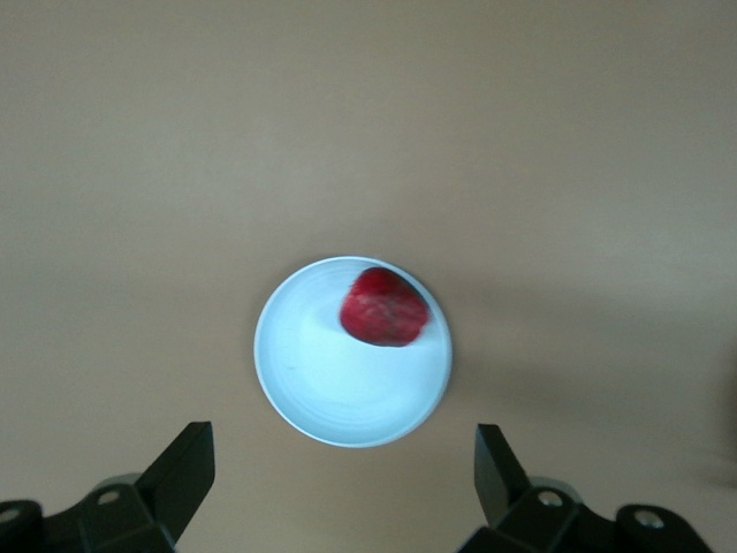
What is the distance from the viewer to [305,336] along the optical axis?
1.552ft

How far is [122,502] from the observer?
0.341 feet

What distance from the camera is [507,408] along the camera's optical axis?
47.1 cm

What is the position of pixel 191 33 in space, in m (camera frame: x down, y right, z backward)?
(-0.255, -0.186, -0.457)

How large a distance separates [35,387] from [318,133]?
0.434 meters

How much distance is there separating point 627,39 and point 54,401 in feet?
2.363

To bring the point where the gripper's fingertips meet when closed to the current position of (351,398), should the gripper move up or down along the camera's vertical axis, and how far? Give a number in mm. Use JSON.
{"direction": "down", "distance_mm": 62}

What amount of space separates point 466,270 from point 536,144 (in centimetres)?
14.2

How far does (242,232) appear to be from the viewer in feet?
1.555

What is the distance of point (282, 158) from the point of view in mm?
463

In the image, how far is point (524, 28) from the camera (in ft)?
1.422

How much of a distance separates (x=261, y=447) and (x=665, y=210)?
0.491 meters

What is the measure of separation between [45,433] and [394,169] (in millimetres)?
499

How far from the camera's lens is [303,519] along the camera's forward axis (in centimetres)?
50.1

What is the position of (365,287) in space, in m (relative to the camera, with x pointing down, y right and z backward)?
(0.005, -0.006, -0.405)

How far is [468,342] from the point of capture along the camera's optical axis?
46.8 centimetres

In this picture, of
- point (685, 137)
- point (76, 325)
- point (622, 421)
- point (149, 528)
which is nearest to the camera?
point (149, 528)

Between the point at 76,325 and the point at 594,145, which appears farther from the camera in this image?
the point at 76,325

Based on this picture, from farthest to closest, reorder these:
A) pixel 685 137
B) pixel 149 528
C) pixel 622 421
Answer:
pixel 622 421
pixel 685 137
pixel 149 528

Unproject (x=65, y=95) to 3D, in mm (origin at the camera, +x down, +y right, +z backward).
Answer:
(-199, -328, -473)

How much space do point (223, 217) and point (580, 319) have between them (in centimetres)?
38.8

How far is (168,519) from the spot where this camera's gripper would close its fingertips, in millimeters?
64

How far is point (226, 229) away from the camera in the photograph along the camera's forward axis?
18.70 inches

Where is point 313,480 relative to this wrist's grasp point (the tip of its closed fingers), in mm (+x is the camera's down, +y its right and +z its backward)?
(160, -55, -331)

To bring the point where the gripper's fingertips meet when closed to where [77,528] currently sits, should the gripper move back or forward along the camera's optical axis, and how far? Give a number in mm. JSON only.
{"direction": "back", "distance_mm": 67}

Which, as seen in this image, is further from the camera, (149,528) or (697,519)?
(697,519)

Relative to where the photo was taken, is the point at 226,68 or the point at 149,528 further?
the point at 226,68
